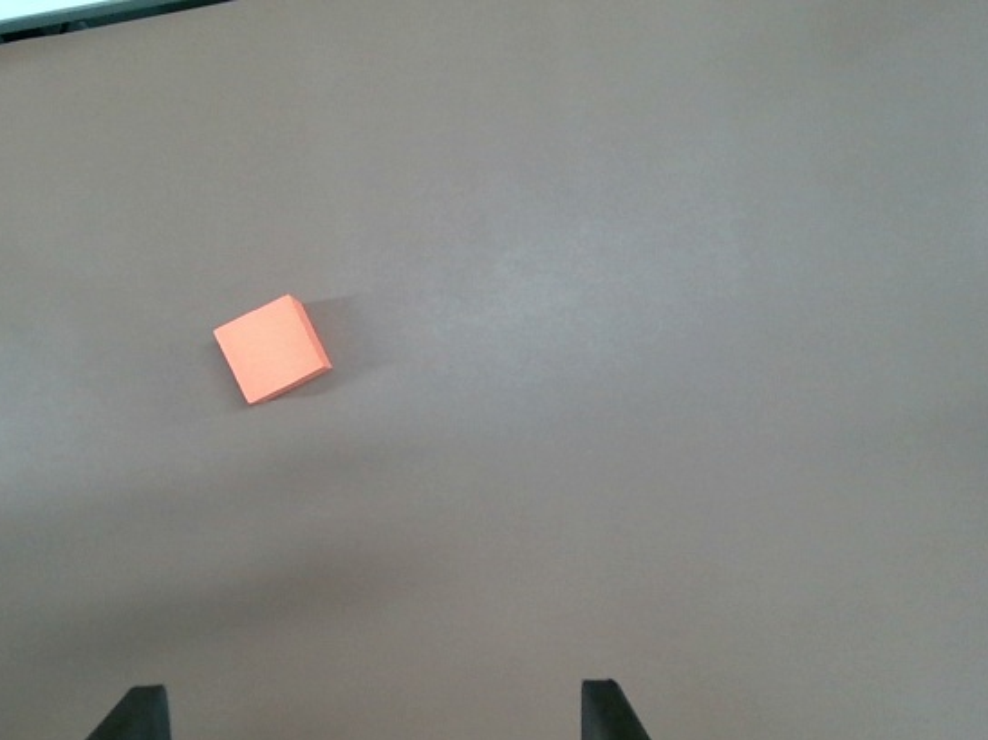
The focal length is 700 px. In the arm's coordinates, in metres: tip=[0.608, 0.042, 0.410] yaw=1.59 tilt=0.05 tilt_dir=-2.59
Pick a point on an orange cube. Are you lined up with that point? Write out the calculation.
Orange cube: pixel (273, 351)
Spot straight below the gripper: (419, 469)
Offset right in the image ≈ -0.103 m
Offset up in the image ≈ 0.096 m
Image right, in the arm's axes = (cos(yaw), sin(yaw)) = (cos(1.59), sin(1.59)) = (-0.019, 1.000)
Image up, in the arm's axes = (-sin(yaw), cos(yaw)) = (-1.000, -0.019)
Move = offset right × image right + offset up × image up = -0.103 × (-0.019, 1.000) + 0.096 × (-1.000, -0.019) = (-0.094, -0.105) m
New position = tip + move = (0.608, 0.042) + (-0.094, -0.105) = (0.514, -0.063) m
Length of the move = √((-0.094)² + (-0.105)²) = 0.141 m
Lined up (within 0.02 m)? 0.141 ≥ 0.02, so no
